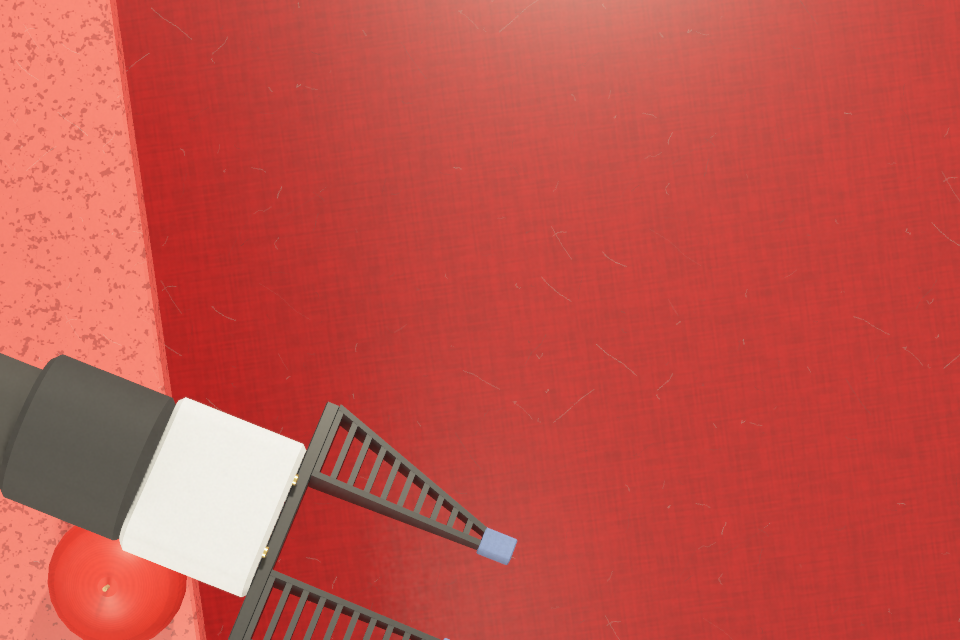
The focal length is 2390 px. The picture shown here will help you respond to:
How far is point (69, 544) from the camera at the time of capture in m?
1.317

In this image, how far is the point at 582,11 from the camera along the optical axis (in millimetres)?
2065

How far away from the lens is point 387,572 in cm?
207.3

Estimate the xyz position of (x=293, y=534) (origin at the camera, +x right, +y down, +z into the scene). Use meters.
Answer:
(-0.161, 0.186, 2.073)

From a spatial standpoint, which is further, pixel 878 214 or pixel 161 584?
pixel 878 214

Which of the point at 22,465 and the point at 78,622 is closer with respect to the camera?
the point at 22,465

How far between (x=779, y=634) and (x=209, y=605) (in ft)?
1.622

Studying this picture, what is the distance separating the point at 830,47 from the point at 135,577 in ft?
3.212

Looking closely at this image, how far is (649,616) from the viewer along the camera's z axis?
6.804ft

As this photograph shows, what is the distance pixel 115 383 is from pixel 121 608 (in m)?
0.329

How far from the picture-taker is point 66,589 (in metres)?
1.310

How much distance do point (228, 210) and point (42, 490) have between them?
1088 mm

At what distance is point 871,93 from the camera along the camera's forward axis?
81.34 inches

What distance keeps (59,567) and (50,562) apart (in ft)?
0.058

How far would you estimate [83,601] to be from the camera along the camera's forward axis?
1.306m

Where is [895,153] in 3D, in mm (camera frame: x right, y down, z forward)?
(359, -144, 2067)

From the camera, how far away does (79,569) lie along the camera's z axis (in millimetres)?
1307

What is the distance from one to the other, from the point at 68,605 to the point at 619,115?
895mm

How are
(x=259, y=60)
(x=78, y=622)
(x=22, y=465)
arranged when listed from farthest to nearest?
(x=259, y=60) > (x=78, y=622) > (x=22, y=465)

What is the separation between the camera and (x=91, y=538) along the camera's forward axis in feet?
4.307

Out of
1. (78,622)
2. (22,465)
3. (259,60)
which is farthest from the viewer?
(259,60)

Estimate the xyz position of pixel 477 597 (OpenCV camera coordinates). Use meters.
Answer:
(-0.002, 0.240, 2.074)
